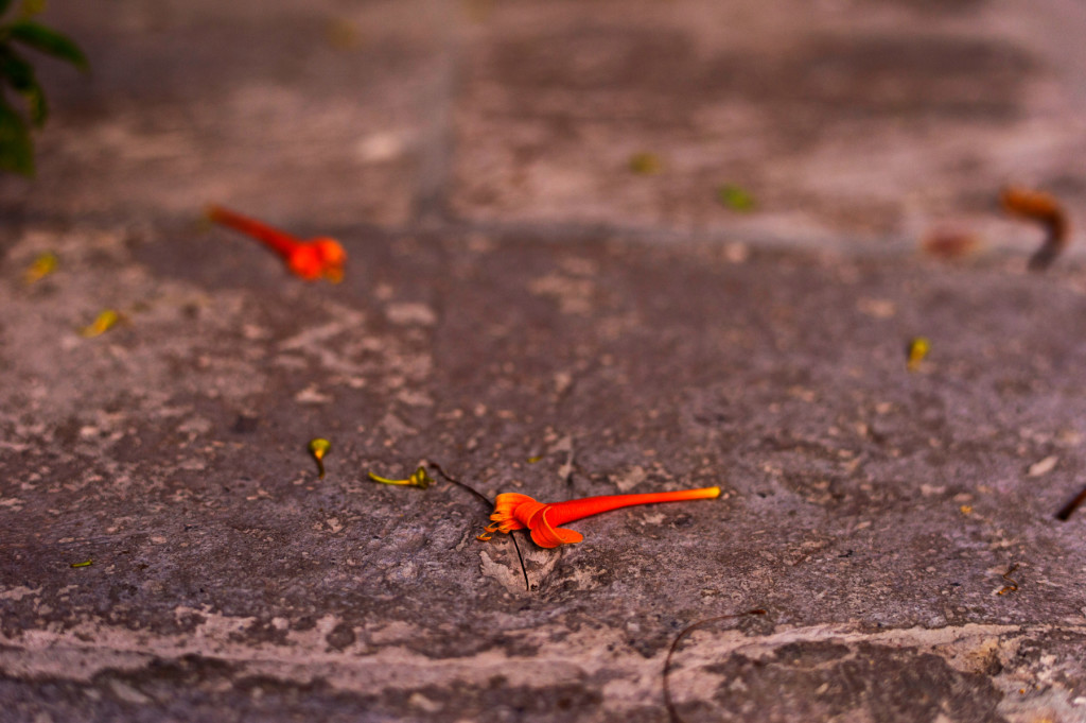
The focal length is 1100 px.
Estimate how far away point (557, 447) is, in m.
0.359
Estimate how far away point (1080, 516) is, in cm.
34.1
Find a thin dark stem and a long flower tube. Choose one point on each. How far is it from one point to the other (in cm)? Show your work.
Thin dark stem: pixel (489, 506), depth: about 33.6 cm
Long flower tube: pixel (571, 511), depth: about 32.8 cm
Offset in the image plane: about 2.5 cm
Depth offset = 33.6 - 32.8 = 0.8 cm
Distance = sqrt(offset in the image plane^2 + depth offset^2) = sqrt(2.5^2 + 0.8^2) = 2.6 cm
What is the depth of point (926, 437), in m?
0.369
